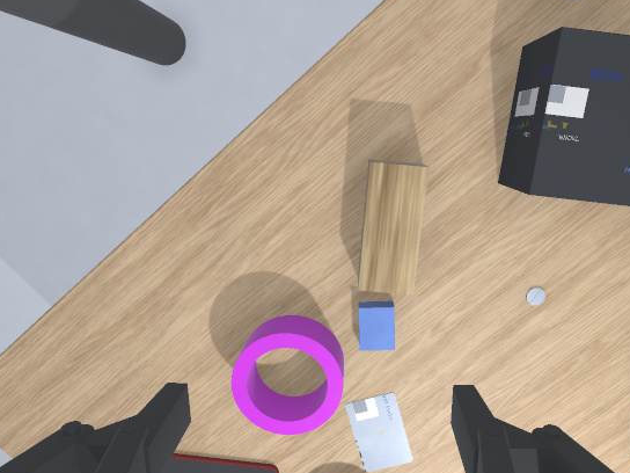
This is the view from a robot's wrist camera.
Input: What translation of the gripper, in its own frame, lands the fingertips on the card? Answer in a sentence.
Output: It needs 3.3 centimeters right, 23.9 centimeters down and 33.5 centimeters forward.
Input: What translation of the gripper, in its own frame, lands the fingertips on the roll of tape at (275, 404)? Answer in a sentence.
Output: It needs 7.3 centimeters left, 19.3 centimeters down and 31.4 centimeters forward.
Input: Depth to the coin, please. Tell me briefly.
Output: About 51.1 centimeters from the camera.
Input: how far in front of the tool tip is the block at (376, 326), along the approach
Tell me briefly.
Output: The block at (376, 326): 32.1 centimeters.
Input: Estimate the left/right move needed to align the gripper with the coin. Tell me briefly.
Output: About 18.6 centimeters right, I think.
